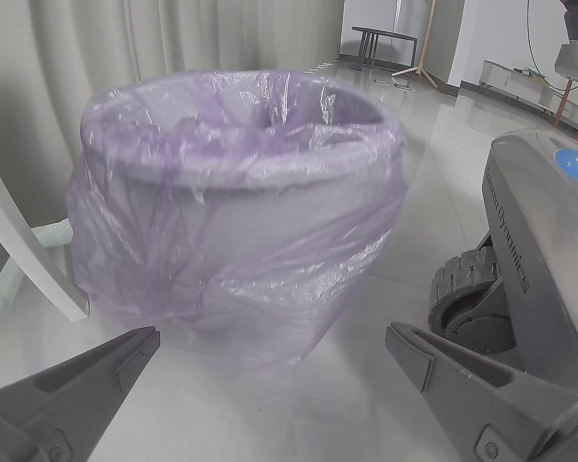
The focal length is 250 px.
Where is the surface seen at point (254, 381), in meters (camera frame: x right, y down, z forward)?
(-0.033, 0.160, 0.242)

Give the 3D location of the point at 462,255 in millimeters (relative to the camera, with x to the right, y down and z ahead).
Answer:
(196, 31, 251)

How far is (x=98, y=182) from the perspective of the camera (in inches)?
4.17

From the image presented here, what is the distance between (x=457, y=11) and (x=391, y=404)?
2448mm

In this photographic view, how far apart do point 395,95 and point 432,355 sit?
1.584 meters

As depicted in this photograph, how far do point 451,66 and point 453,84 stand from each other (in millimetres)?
135

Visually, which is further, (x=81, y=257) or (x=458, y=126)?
(x=458, y=126)

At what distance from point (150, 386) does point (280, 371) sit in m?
0.141

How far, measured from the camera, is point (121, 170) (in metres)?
0.097

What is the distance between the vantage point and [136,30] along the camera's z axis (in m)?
0.330

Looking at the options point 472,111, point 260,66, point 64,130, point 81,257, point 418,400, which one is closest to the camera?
point 81,257

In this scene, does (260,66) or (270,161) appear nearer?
(270,161)

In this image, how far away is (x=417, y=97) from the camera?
4.341 feet

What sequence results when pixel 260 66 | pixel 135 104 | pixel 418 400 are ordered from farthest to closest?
pixel 260 66 → pixel 418 400 → pixel 135 104

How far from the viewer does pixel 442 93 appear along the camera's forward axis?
64.10 inches

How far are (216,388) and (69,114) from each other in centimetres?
48.4

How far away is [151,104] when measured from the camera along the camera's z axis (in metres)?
0.196

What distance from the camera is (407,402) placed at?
9.11 inches

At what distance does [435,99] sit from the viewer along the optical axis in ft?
4.519

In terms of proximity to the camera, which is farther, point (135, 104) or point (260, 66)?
point (260, 66)

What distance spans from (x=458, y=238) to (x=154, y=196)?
502 millimetres

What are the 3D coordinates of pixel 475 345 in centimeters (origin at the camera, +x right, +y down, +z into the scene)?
(21.5, 13.5, 23.8)

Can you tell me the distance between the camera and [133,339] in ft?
0.255
